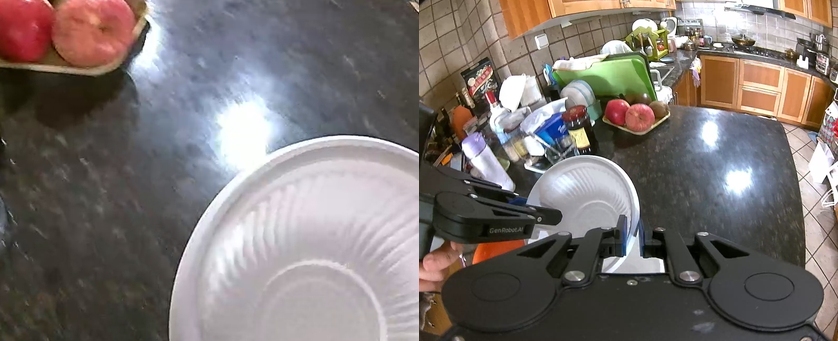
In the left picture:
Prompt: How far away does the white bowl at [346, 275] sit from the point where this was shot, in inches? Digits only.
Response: 6.8

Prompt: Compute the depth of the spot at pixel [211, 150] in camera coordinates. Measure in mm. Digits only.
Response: 422

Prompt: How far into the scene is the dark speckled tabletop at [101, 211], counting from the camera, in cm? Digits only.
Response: 37.4

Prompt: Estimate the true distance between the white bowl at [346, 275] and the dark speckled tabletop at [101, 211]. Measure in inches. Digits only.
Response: 9.6

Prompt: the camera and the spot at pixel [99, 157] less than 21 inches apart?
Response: yes

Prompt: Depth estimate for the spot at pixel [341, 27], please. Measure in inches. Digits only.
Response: 22.5

